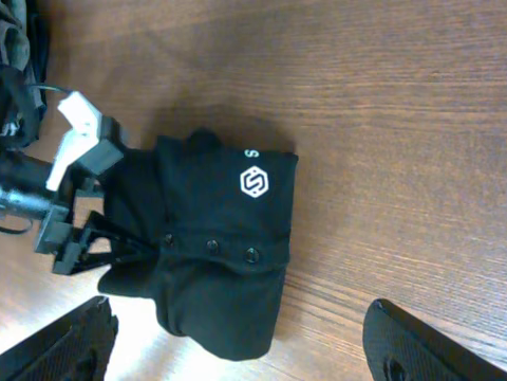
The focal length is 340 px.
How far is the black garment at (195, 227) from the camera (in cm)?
32.7
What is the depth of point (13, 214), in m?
0.299
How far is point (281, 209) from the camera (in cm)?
29.1
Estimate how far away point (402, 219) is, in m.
0.266
